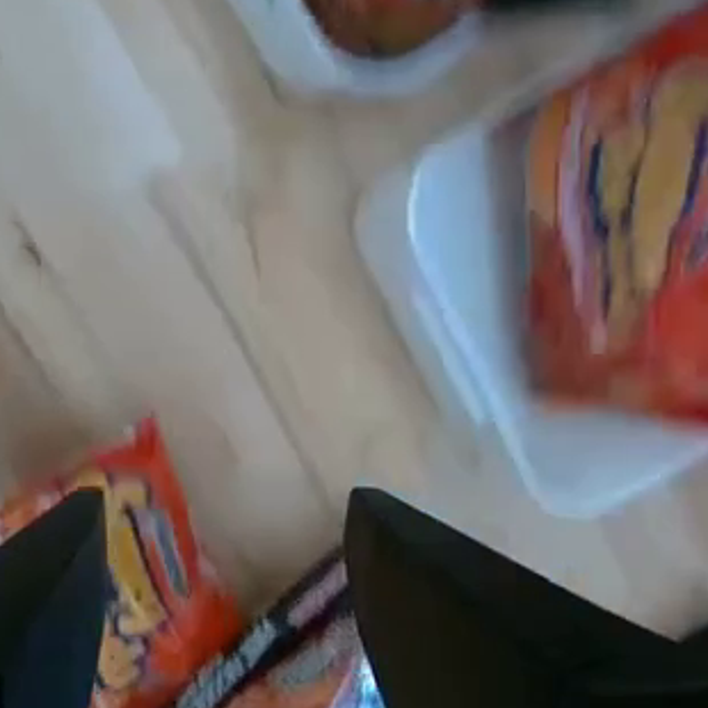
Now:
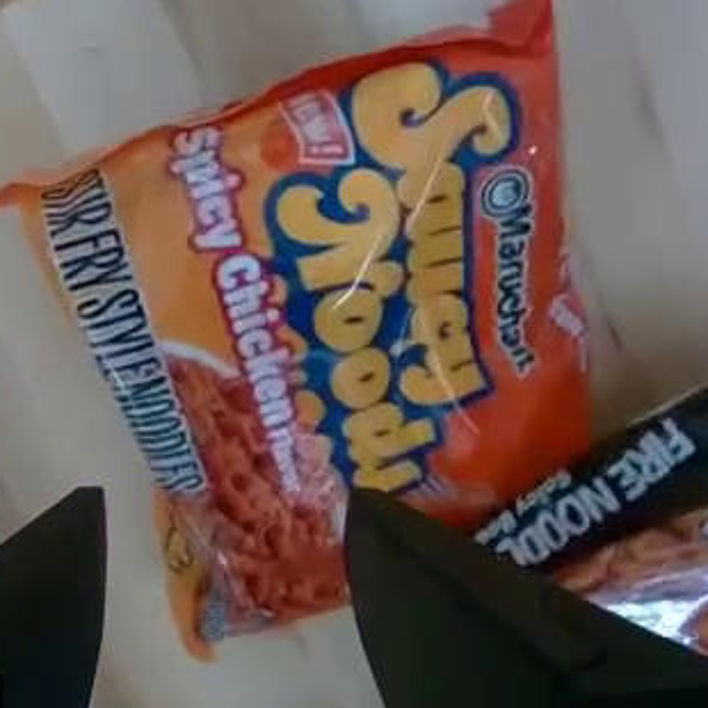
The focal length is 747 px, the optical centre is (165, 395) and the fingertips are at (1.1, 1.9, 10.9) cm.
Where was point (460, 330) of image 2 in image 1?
[148, 589]
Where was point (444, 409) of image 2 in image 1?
[147, 634]
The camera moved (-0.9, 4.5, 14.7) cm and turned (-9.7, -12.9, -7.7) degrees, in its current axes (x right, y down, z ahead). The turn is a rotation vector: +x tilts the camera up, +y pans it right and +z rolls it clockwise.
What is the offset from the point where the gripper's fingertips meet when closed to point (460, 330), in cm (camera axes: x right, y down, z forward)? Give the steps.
Same point in image 1: (148, 589)
Lens distortion: small
With the camera's turn undone = (148, 589) rotated by (9.7, 12.9, 7.7) degrees = (299, 468)
Disparity in x = 299 - 460 = -161 px
Pixels from centre = 299 - 165 = 134 px
Depth = (focal length * move right - pixels from centre * move ahead) / disparity = (747 * (-0.9) - 134 * 14.7) / (-161) = (-672.3 - 1969.8) / (-161) = -2642.1 / (-161) = 16.4 cm
Right of the camera = (x - centre x) * depth / focal length = (460 - 165) * 16.4 / 747 = 6.5 cm
Down from the camera = (y - centre y) * depth / focal length = (330 - 395) * 16.4 / 747 = -1.4 cm
Offset = (right, down, depth) - fingertips = (6.5, -1.4, 16.4) - (1.1, 1.9, 10.9) = (5.4, -3.3, 5.5) cm
Between the fingers? no
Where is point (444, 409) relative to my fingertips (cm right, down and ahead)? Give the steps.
Same point in image 1: (147, 634)
Lens distortion: small
With the camera's turn undone = (147, 634) rotated by (9.7, 12.9, 7.7) degrees = (291, 510)
Disparity in x = 291 - 444 = -153 px
Pixels from centre = 291 - 165 = 126 px
Depth = (focal length * move right - pixels from centre * move ahead) / disparity = (747 * (-0.9) - 126 * 14.7) / (-153) = (-672.3 - 1852.2) / (-153) = -2524.5 / (-153) = 16.5 cm
Right of the camera = (x - centre x) * depth / focal length = (444 - 165) * 16.5 / 747 = 6.2 cm
Down from the camera = (y - centre y) * depth / focal length = (409 - 395) * 16.5 / 747 = 0.3 cm
Offset = (right, down, depth) - fingertips = (6.2, 0.3, 16.5) - (1.1, 1.9, 10.9) = (5.1, -1.6, 5.6) cm
Between the fingers? no
